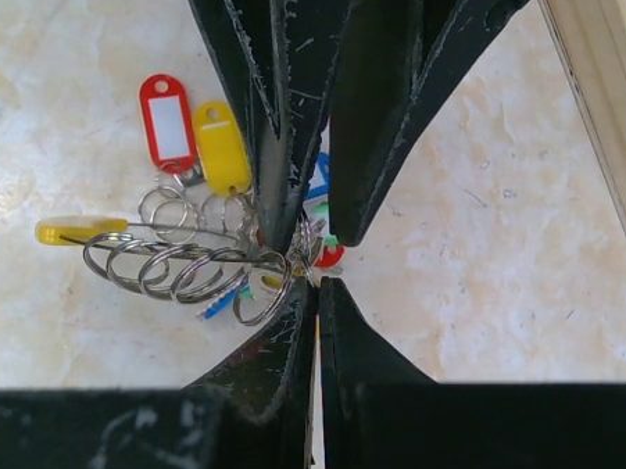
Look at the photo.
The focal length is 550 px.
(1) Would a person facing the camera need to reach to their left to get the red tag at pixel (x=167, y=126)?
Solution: No.
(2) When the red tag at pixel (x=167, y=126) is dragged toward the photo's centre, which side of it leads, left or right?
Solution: Right.
